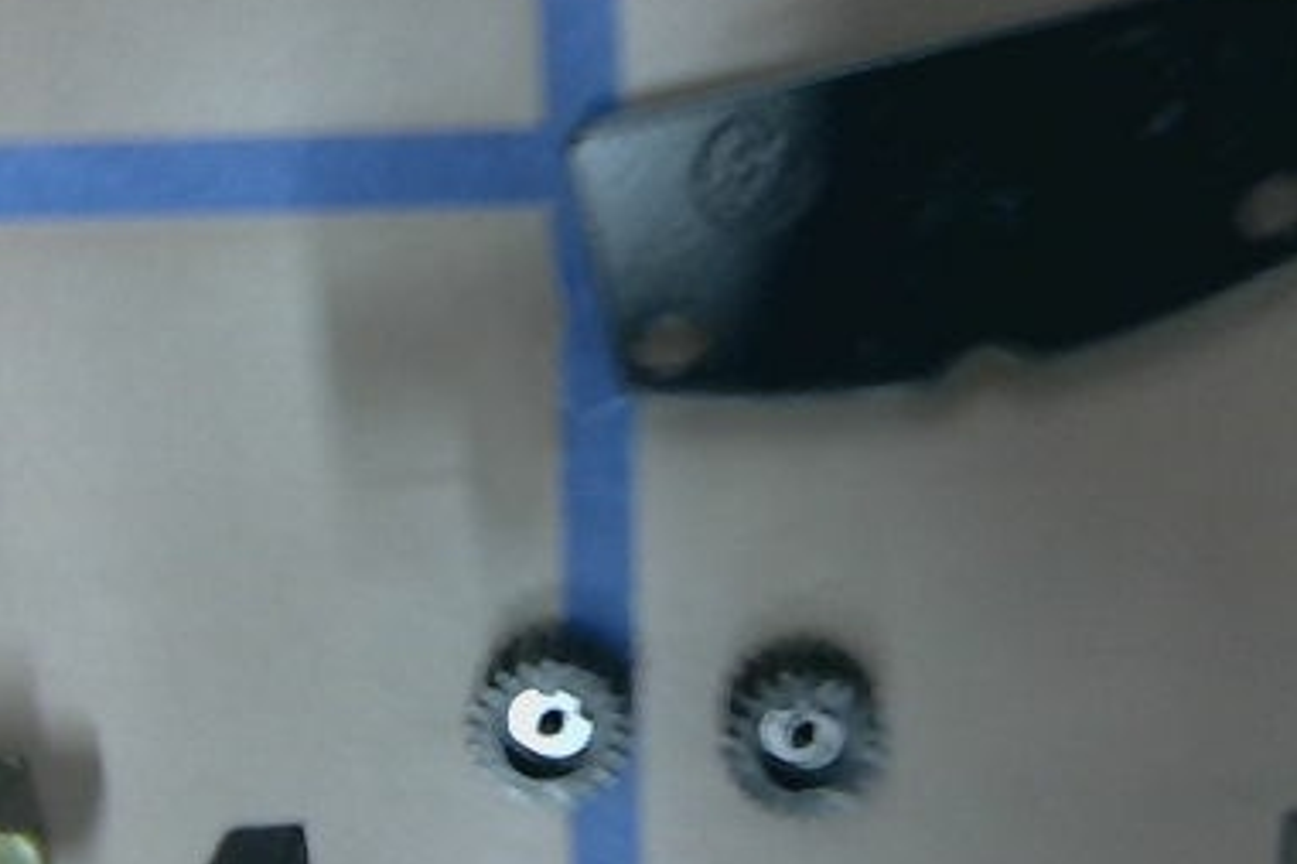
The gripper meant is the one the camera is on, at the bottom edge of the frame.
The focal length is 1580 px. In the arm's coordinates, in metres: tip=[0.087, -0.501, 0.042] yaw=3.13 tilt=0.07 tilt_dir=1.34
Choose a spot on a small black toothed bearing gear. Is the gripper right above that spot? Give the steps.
Small black toothed bearing gear: at (807, 746)
Spot straight below the gripper: (762, 638)
Error right in the picture ≈ 0.005 m
Error up in the picture ≈ -0.013 m
Picture right, in the arm's axes = (cos(yaw), sin(yaw)) = (cos(3.13), sin(3.13)) = (-1.000, 0.012)
Picture up, in the arm's axes = (-sin(yaw), cos(yaw)) = (-0.012, -1.000)
Move = error right × picture right + error up × picture up = 0.005 × (-1.000, 0.012) + (-0.013) × (-0.012, -1.000) = (-0.005, 0.013) m
Target = tip + move = (0.087, -0.501) + (-0.005, 0.013) = (0.082, -0.488) m
Distance to move = √((-0.005)² + 0.013²) = 0.014 m
Lined up (within 0.02 m)? 0.014 < 0.02, so yes
